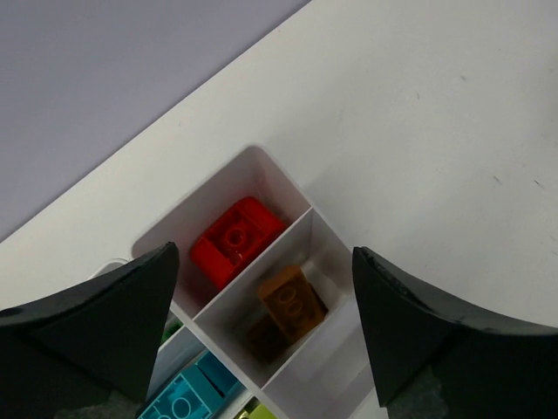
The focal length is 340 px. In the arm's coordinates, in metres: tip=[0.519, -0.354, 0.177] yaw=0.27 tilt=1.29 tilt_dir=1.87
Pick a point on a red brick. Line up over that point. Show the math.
Red brick: pixel (237, 240)
Going straight down, the gripper lands at: (281, 288)
Gap right in the picture: about -0.029 m
Gap up in the picture: about 0.030 m
Picture right, in the arm's axes = (cos(yaw), sin(yaw)) = (cos(0.27), sin(0.27)) = (0.964, 0.267)
Picture up, in the arm's axes = (-sin(yaw), cos(yaw)) = (-0.267, 0.964)
Move = gap right * picture right + gap up * picture up = -0.029 * (0.964, 0.267) + 0.030 * (-0.267, 0.964) = (-0.036, 0.021) m
Target = tip + move = (0.519, -0.354) + (-0.036, 0.021) = (0.483, -0.333) m
Length of the move = sqrt((-0.036)^2 + 0.021^2) = 0.042 m
Already lined up (within 0.02 m)? 0.042 >= 0.02, so no
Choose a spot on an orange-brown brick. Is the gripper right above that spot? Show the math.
Orange-brown brick: pixel (292, 301)
Going straight down, the gripper lands at: (281, 288)
Gap right in the picture: about 0.006 m
Gap up in the picture: about -0.007 m
Picture right, in the arm's axes = (cos(yaw), sin(yaw)) = (cos(0.27), sin(0.27)) = (0.964, 0.267)
Picture up, in the arm's axes = (-sin(yaw), cos(yaw)) = (-0.267, 0.964)
Move = gap right * picture right + gap up * picture up = 0.006 * (0.964, 0.267) + (-0.007) * (-0.267, 0.964) = (0.008, -0.005) m
Target = tip + move = (0.519, -0.354) + (0.008, -0.005) = (0.527, -0.359) m
Length of the move = sqrt(0.008^2 + (-0.005)^2) = 0.009 m
Lined up (within 0.02 m)? 0.009 < 0.02, so yes
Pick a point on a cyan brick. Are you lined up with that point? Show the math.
Cyan brick: pixel (188, 398)
Going straight down, the gripper lands at: (281, 288)
Gap right in the picture: about -0.059 m
Gap up in the picture: about -0.068 m
Picture right, in the arm's axes = (cos(yaw), sin(yaw)) = (cos(0.27), sin(0.27)) = (0.964, 0.267)
Picture up, in the arm's axes = (-sin(yaw), cos(yaw)) = (-0.267, 0.964)
Move = gap right * picture right + gap up * picture up = -0.059 * (0.964, 0.267) + (-0.068) * (-0.267, 0.964) = (-0.039, -0.081) m
Target = tip + move = (0.519, -0.354) + (-0.039, -0.081) = (0.480, -0.435) m
Length of the move = sqrt((-0.039)^2 + (-0.081)^2) = 0.090 m
Lined up (within 0.02 m)? 0.090 >= 0.02, so no
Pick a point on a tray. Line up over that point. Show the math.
Tray: pixel (261, 161)
Going straight down, the gripper lands at: (281, 288)
Gap right in the picture: about -0.009 m
Gap up in the picture: about 0.067 m
Picture right, in the arm's axes = (cos(yaw), sin(yaw)) = (cos(0.27), sin(0.27)) = (0.964, 0.267)
Picture up, in the arm's axes = (-sin(yaw), cos(yaw)) = (-0.267, 0.964)
Move = gap right * picture right + gap up * picture up = -0.009 * (0.964, 0.267) + 0.067 * (-0.267, 0.964) = (-0.027, 0.062) m
Target = tip + move = (0.519, -0.354) + (-0.027, 0.062) = (0.492, -0.292) m
Length of the move = sqrt((-0.027)^2 + 0.062^2) = 0.068 m
Already lined up (within 0.02 m)? 0.068 >= 0.02, so no
